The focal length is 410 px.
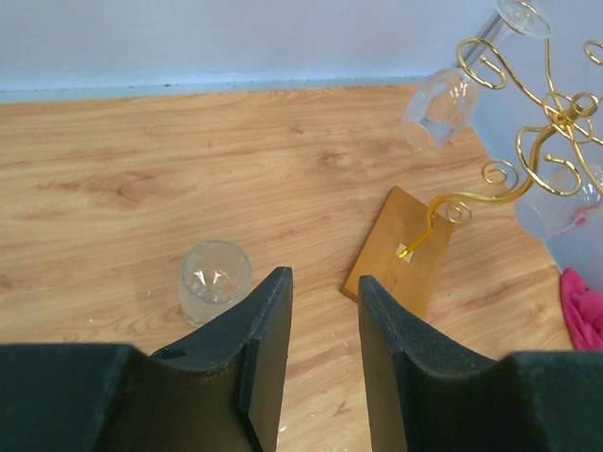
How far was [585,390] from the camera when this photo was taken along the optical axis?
3.0 cm

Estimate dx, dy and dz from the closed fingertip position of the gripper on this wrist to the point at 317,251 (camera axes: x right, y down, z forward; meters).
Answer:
(0.016, 0.017, 0.428)

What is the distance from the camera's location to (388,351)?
0.08 meters

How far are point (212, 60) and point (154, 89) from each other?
9.9 cm

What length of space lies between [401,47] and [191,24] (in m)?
0.41

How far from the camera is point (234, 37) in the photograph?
613 mm

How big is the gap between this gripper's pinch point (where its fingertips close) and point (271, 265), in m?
0.40

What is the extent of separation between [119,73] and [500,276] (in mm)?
672

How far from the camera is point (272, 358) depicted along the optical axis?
0.10 meters

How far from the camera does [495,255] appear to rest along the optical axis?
26.86 inches

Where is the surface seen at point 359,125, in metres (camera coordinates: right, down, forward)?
(0.104, -0.179, 0.722)

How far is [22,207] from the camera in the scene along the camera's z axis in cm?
48.2

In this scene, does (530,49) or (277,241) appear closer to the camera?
(277,241)

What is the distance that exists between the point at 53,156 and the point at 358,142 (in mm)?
450

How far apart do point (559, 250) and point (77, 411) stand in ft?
2.91

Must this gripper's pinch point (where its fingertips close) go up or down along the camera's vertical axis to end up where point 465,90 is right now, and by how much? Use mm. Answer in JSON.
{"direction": "up", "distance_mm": 165}

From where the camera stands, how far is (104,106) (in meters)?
0.58

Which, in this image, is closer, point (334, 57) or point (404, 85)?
point (334, 57)

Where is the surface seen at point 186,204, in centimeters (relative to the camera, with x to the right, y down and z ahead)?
(-15.1, -2.8, 54.7)

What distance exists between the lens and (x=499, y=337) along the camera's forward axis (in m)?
0.61

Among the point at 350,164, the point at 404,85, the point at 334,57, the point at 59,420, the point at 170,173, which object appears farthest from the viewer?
the point at 404,85

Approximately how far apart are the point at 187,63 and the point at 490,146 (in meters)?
0.62

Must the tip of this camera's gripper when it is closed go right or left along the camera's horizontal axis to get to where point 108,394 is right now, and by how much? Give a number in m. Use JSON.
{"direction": "left", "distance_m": 0.024}

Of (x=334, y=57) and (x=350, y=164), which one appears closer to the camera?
(x=350, y=164)

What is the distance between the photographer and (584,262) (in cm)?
73.9

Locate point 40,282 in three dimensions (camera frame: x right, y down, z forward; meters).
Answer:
(-0.280, 0.062, 0.451)

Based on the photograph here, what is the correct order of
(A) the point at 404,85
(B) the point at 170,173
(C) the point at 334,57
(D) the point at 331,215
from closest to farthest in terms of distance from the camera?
(B) the point at 170,173 → (D) the point at 331,215 → (C) the point at 334,57 → (A) the point at 404,85
